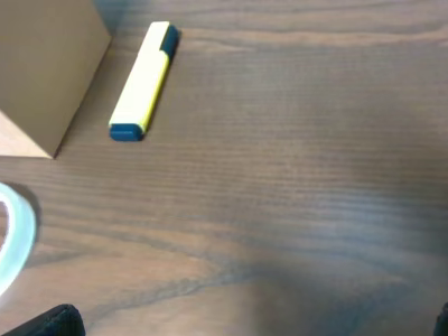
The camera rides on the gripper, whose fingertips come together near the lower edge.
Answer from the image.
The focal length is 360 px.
What is the projected distance from the fingertips to the yellow marker at <132, 110> along the approach direction?
The yellow marker at <132, 110>: 0.193 m.

Let me know the depth of the box at <1, 56>.
Roughly 0.207 m from the viewpoint.

What left-right shift would put the TCP in line with the yellow marker at <132, 110>?
0.090 m left, more or less.

